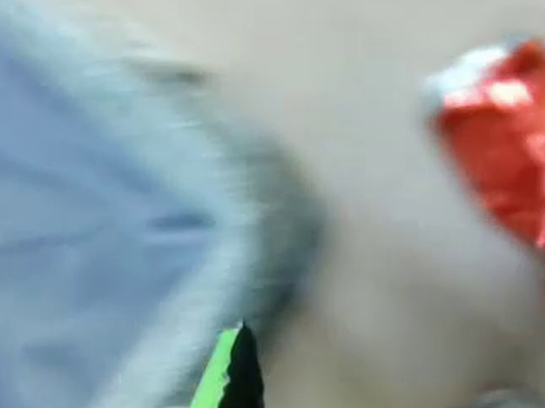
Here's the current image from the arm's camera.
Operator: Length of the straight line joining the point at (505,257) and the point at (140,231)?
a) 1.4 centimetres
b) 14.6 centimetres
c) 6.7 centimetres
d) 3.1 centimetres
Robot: b)
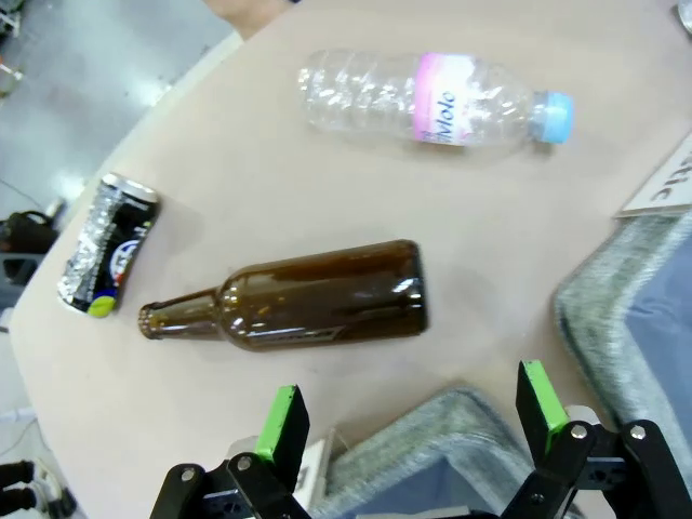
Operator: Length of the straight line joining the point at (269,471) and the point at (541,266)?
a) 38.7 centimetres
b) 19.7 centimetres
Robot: b)
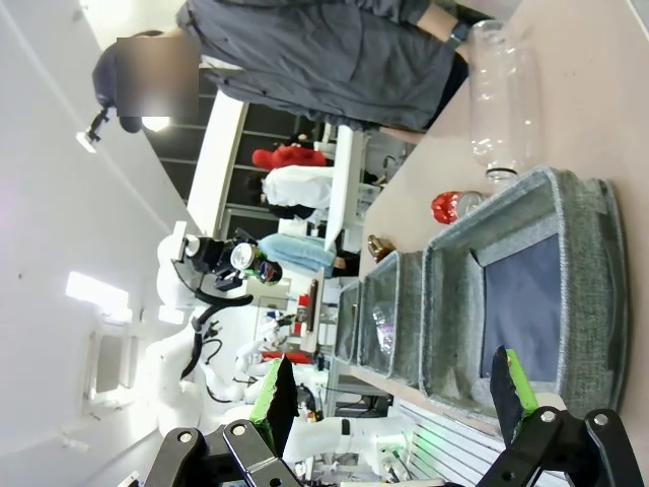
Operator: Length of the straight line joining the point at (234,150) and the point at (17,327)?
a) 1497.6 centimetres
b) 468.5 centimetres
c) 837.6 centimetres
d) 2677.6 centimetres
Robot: b)
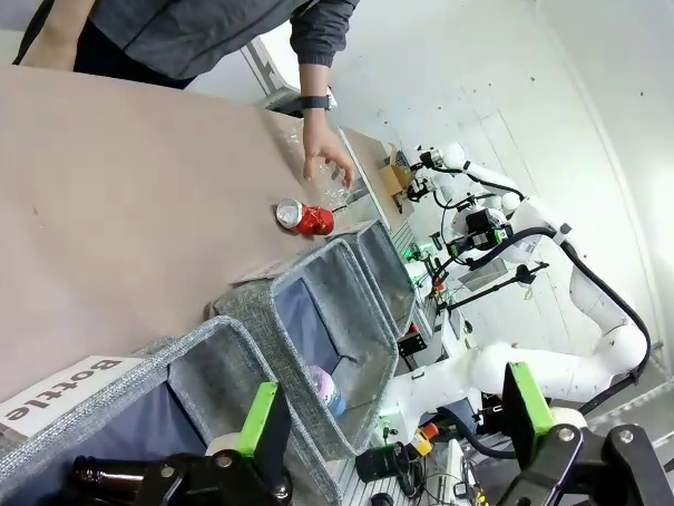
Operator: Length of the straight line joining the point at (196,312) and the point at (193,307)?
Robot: 0.7 centimetres
